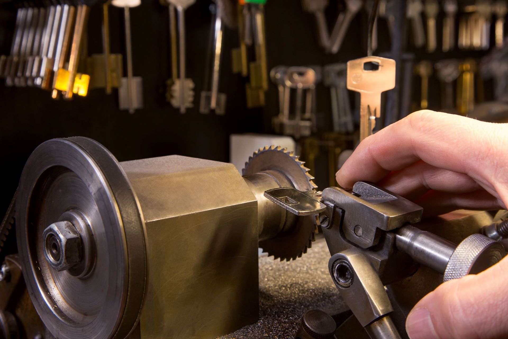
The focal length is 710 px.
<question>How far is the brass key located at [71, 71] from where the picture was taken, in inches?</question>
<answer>21.3 in</answer>
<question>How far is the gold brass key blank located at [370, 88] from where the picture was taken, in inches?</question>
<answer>14.6 in</answer>
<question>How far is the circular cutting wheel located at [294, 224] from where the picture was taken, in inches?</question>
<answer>14.1 in</answer>
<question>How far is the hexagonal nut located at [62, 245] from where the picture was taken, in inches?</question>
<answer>11.6 in</answer>
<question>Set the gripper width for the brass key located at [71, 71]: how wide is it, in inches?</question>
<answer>0.8 in</answer>
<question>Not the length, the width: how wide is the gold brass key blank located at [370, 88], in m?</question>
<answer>0.024 m</answer>
